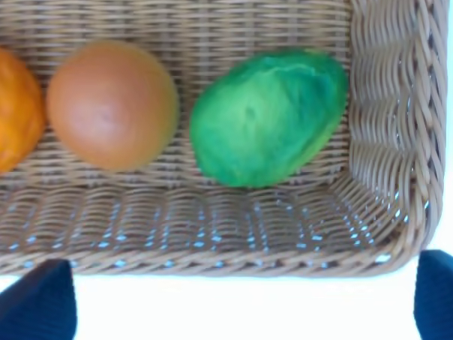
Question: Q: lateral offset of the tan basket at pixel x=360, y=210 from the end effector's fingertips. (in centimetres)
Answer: 6.6 centimetres right.

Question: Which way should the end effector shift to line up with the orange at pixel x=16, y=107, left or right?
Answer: Left.

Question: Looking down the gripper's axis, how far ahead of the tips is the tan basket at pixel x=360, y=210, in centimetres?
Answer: 11.4 centimetres.

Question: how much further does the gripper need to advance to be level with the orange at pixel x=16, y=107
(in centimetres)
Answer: 12.7 centimetres.

